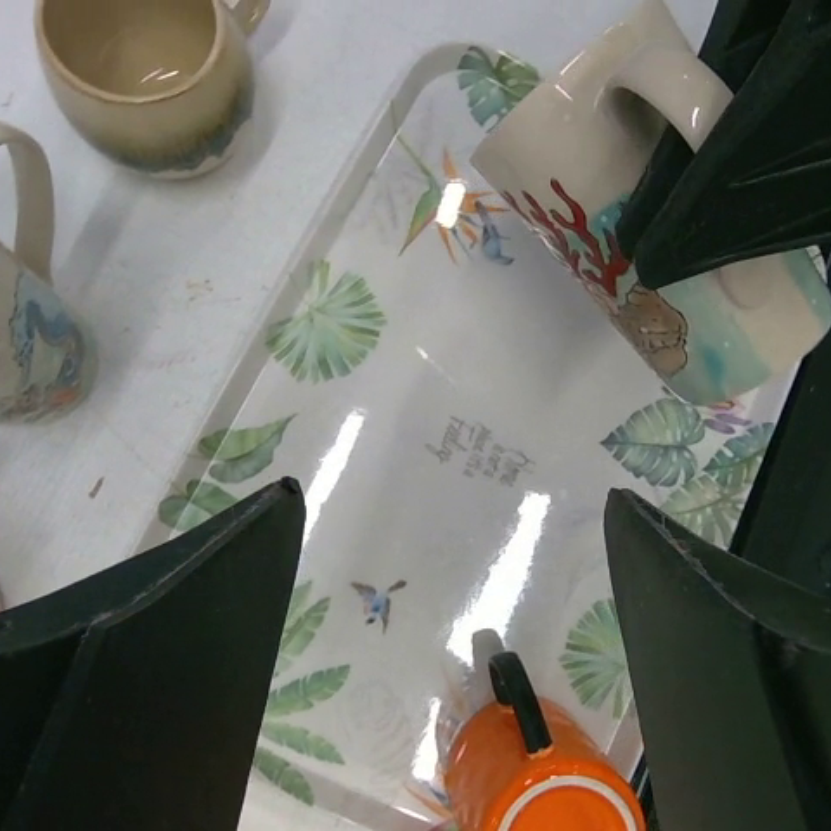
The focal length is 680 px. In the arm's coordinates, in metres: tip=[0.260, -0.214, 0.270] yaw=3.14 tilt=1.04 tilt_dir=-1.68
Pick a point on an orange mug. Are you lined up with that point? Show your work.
Orange mug: at (523, 769)
Spot straight below the gripper: (392, 513)
Error right in the picture: about 0.059 m
Error up in the picture: about -0.117 m
Picture right, in the arm's axes = (cos(yaw), sin(yaw)) = (cos(3.14), sin(3.14)) = (-1.000, 0.002)
Picture up, in the arm's axes = (-sin(yaw), cos(yaw)) = (-0.002, -1.000)
Move = error right * picture right + error up * picture up = 0.059 * (-1.000, 0.002) + (-0.117) * (-0.002, -1.000) = (-0.059, 0.117) m
Goal = tip + move = (0.260, -0.214) + (-0.059, 0.117) = (0.201, -0.097) m
Distance to move = sqrt((-0.059)^2 + 0.117^2) = 0.131 m
Lined up (within 0.02 m)? 0.131 >= 0.02, so no
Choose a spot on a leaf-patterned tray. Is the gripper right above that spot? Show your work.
Leaf-patterned tray: at (447, 393)
Spot straight below the gripper: (392, 513)
Error right in the picture: about 0.031 m
Error up in the picture: about 0.071 m
Picture right, in the arm's axes = (cos(yaw), sin(yaw)) = (cos(3.14), sin(3.14)) = (-1.000, 0.002)
Picture up, in the arm's axes = (-sin(yaw), cos(yaw)) = (-0.002, -1.000)
Move = error right * picture right + error up * picture up = 0.031 * (-1.000, 0.002) + 0.071 * (-0.002, -1.000) = (-0.031, -0.071) m
Goal = tip + move = (0.260, -0.214) + (-0.031, -0.071) = (0.229, -0.285) m
Distance to move = sqrt((-0.031)^2 + (-0.071)^2) = 0.077 m
Lined up (within 0.02 m)? 0.077 >= 0.02, so no
